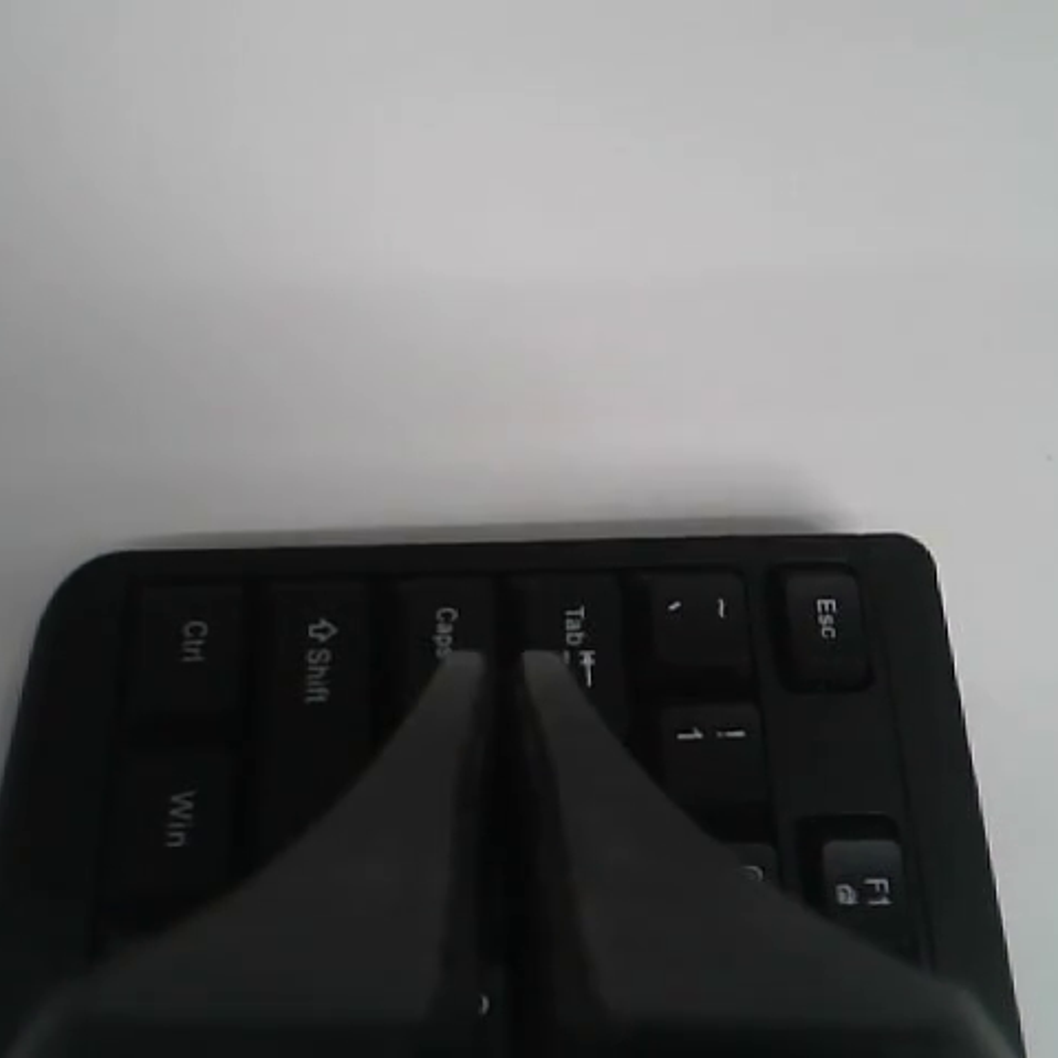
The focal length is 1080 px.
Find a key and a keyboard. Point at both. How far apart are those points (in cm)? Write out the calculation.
Key: pixel (316, 693), depth ≈ 15.7 cm
Keyboard: pixel (212, 693), depth ≈ 15.7 cm
Gap in the image plane ≈ 1.5 cm
Depth gap = 15.7 - 15.7 = 0.0 cm
Straight-line distance = √(gap in the image plane² + depth gap²) = √(1.5² + 0.0²) = 1.5 cm
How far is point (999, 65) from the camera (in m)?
0.232
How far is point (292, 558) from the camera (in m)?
0.169
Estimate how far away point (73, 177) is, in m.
0.211
